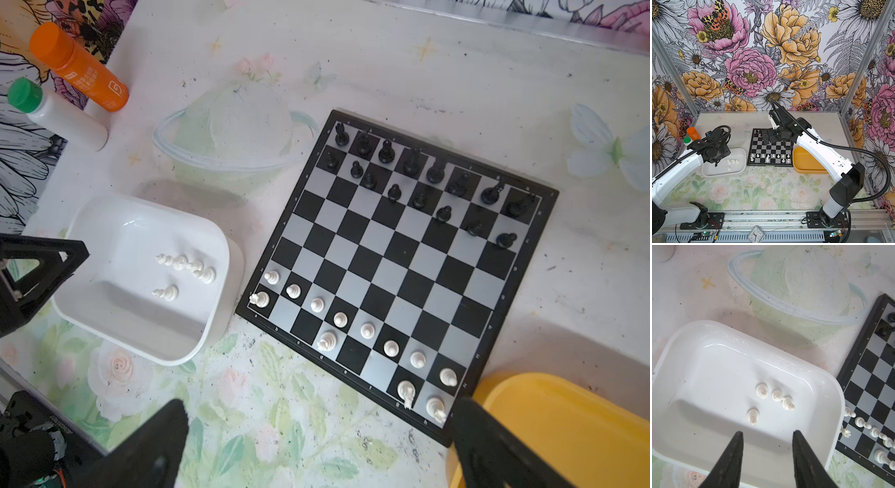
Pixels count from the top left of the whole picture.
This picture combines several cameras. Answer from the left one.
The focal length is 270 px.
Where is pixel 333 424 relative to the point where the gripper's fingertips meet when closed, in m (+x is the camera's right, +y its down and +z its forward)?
(0.012, 0.146, 0.225)

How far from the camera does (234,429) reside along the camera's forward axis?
0.34m

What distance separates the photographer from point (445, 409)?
28.5 centimetres

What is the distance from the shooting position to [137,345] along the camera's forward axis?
1.046ft

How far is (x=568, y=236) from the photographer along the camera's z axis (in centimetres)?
31.2

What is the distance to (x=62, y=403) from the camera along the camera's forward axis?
0.39 metres

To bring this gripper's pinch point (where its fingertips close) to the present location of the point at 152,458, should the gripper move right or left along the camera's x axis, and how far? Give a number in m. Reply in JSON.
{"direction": "left", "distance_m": 0.044}

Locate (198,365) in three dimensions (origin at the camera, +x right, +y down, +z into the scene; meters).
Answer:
(-0.172, 0.154, 0.362)

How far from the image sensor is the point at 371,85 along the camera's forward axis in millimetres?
395

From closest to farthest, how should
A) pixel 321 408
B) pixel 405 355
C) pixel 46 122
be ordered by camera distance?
pixel 405 355, pixel 321 408, pixel 46 122

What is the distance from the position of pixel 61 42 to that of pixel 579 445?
0.77m

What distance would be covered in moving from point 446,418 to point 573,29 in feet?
1.54

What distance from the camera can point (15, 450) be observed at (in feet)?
1.03

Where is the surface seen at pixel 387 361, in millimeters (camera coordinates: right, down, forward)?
(70, 125, 303)

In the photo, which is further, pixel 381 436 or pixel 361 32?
pixel 361 32

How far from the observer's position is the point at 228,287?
0.33 metres

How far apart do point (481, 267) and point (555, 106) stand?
0.21 meters

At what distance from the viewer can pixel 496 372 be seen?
11.62 inches

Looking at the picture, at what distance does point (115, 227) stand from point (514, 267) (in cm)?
54.1

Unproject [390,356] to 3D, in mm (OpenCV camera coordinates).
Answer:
(73, 119, 304)

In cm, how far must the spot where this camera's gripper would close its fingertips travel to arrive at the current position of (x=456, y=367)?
25.5

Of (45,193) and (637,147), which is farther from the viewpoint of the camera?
(45,193)

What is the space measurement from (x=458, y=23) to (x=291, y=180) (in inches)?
11.88

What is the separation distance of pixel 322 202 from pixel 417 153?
0.13 meters

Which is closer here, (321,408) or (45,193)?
(321,408)

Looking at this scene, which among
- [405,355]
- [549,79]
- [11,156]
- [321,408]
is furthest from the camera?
[11,156]

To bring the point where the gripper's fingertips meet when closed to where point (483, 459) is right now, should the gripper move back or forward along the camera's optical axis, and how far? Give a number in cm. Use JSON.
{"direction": "back", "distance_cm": 1.7}
